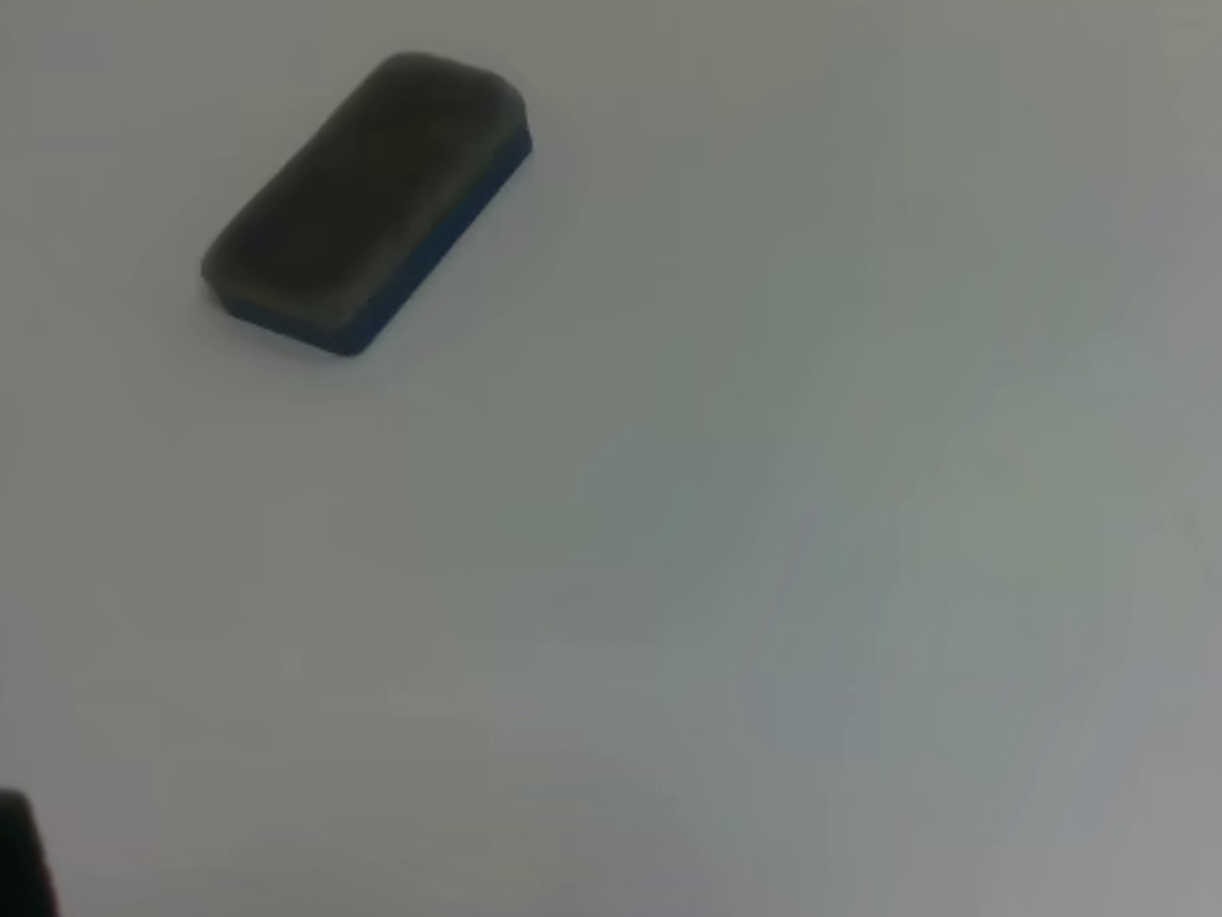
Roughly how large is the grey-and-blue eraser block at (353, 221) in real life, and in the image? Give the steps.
True span ≈ 11.1 cm
Endpoints: (263, 325), (485, 71)
Span in pixels = √((485 - 263)² + (325 - 71)²) = 337 px
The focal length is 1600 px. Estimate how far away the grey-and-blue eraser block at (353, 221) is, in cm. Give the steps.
Distance = focal length × true span / span in pixels = 1600 × 11.1 / 337 = 52.7 cm
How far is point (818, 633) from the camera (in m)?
0.421
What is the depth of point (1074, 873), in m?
0.381
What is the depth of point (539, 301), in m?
0.492
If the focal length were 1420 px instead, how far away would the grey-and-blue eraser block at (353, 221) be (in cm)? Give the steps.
Distance = focal length × true span / span in pixels = 1420 × 11.1 / 337 = 46.8 cm
